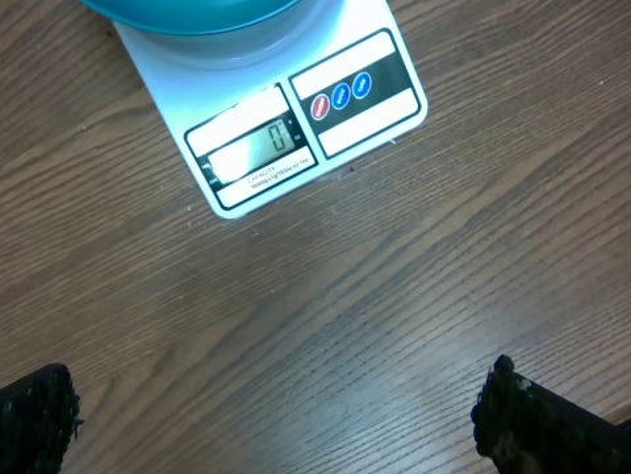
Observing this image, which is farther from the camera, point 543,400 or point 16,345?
point 16,345

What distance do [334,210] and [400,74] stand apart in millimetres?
94

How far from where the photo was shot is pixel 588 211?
0.306 meters

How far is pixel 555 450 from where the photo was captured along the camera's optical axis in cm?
7.6

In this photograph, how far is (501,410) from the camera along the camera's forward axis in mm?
95

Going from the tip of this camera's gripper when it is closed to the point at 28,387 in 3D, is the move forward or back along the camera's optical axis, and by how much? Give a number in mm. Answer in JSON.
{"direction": "back", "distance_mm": 18}

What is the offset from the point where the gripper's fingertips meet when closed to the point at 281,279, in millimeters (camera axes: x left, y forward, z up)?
(16, 201, 4)

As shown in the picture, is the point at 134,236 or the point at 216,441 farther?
the point at 216,441

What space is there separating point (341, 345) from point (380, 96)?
0.555 ft

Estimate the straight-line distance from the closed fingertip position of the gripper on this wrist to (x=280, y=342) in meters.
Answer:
0.211

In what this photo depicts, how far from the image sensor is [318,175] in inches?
10.86

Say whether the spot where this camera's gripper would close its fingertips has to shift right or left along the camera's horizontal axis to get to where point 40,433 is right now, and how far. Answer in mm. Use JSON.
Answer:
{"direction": "left", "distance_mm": 46}

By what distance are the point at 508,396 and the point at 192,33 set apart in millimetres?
174

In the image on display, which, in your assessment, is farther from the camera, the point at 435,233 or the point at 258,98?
the point at 435,233

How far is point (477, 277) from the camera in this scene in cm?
30.6

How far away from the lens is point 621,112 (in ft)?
0.981

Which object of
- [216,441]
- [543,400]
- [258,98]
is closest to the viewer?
[543,400]

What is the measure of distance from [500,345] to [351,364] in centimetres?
10.7

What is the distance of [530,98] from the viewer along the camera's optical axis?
0.293 meters

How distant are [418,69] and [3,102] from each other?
27.6cm

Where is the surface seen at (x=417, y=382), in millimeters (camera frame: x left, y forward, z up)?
(-73, 312, -104)

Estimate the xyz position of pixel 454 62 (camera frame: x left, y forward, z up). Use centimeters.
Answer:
(-9.1, 28.7, 11.5)

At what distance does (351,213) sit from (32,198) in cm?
21.8

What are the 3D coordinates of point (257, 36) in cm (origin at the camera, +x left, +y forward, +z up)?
(3.5, 25.1, 11.9)

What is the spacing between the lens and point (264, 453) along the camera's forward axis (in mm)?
310

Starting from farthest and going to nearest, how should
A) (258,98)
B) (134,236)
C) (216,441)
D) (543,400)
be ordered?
(216,441) > (134,236) > (258,98) > (543,400)

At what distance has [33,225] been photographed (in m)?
0.278
